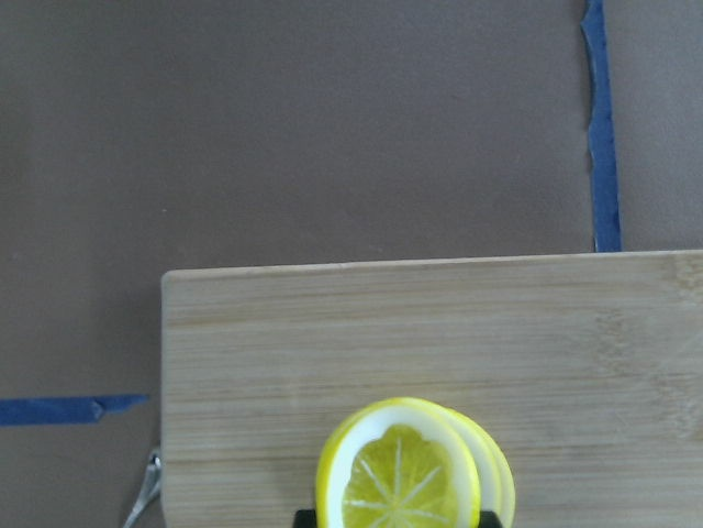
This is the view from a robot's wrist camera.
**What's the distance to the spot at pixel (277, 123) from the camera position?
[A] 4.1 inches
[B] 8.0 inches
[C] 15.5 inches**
B

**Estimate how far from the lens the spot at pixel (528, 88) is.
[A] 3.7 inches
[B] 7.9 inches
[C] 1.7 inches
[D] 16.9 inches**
B

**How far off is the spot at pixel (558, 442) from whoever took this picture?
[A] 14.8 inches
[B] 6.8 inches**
B

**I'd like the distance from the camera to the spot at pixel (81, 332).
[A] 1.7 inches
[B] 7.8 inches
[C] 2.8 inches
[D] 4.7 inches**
B

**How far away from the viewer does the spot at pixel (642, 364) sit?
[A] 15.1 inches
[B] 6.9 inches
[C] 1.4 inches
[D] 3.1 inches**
B

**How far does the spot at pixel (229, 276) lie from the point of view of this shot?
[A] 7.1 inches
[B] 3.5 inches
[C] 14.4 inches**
A

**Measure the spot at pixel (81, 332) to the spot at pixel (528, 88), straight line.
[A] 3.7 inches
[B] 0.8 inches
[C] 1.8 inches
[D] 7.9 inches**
D

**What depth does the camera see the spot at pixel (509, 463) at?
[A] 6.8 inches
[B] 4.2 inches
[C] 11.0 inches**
A

